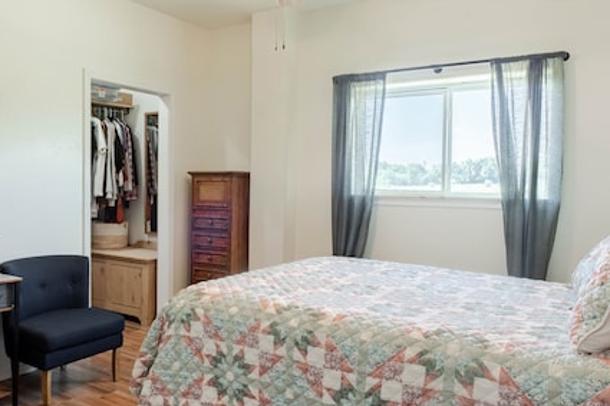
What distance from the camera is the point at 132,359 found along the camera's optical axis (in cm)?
375

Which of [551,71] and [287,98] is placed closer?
[551,71]

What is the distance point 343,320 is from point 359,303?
26cm

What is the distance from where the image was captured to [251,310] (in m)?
2.17

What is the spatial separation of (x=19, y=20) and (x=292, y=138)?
2219 millimetres

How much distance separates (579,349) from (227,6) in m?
3.65

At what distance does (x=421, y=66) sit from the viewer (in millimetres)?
3854

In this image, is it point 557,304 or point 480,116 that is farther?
point 480,116

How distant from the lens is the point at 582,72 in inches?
131

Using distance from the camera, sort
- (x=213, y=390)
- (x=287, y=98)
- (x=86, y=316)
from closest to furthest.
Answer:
(x=213, y=390) < (x=86, y=316) < (x=287, y=98)

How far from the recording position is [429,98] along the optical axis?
13.0 feet

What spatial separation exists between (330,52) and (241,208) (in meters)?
1.58

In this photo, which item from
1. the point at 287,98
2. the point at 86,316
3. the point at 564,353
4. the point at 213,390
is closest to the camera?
the point at 564,353

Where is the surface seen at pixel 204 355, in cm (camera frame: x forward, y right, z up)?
(222, -45, -67)

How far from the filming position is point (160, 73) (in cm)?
431

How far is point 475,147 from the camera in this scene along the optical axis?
12.4 ft

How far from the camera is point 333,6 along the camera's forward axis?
166 inches

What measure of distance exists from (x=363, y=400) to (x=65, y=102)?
295cm

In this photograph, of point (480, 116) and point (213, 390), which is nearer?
point (213, 390)

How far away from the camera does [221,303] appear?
89.0 inches

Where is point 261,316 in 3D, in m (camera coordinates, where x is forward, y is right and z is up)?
(2.13, -0.19, -0.48)

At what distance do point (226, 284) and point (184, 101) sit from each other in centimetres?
261

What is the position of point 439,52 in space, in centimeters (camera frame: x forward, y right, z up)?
(379, 102, 115)
